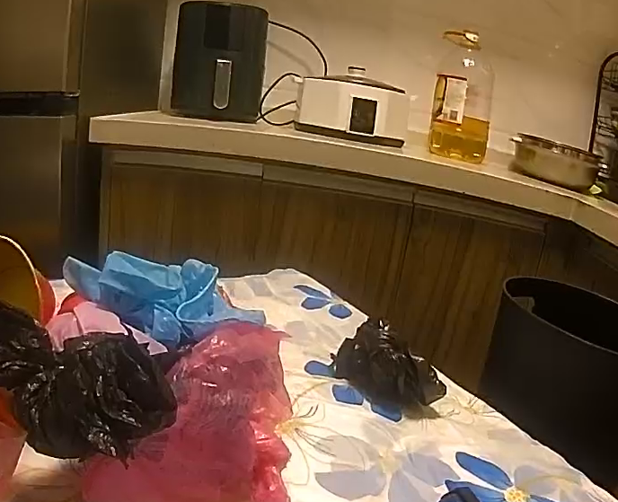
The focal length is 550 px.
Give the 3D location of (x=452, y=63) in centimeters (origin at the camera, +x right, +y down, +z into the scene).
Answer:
(37.9, -48.7, 134.7)

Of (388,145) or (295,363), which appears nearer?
(295,363)

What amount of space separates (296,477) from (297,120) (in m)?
1.108

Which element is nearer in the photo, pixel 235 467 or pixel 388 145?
pixel 235 467

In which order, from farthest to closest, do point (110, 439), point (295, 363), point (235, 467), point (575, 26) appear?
1. point (575, 26)
2. point (295, 363)
3. point (235, 467)
4. point (110, 439)

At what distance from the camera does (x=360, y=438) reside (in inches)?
14.74

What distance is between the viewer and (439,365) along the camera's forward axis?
117.0 cm

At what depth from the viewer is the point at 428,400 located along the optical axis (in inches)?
16.72

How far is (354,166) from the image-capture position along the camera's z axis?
104.5cm

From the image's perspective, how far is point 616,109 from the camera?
1505 millimetres

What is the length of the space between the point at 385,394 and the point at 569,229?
818 mm

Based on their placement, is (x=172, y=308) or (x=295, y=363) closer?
(x=172, y=308)

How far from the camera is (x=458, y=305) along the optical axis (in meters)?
1.131

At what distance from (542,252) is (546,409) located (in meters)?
0.682

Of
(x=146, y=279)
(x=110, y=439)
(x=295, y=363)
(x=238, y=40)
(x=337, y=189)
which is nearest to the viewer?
(x=110, y=439)

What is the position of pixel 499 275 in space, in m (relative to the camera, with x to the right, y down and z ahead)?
(0.401, 0.038, 1.117)

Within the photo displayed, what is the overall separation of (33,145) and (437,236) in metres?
0.779

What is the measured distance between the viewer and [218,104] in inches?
49.97

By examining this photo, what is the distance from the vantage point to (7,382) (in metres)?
0.216

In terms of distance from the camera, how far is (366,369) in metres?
0.443

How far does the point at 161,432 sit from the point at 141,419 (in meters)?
0.025

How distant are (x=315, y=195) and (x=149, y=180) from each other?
0.323m

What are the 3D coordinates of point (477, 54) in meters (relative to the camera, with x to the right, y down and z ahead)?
(0.449, -0.517, 1.339)
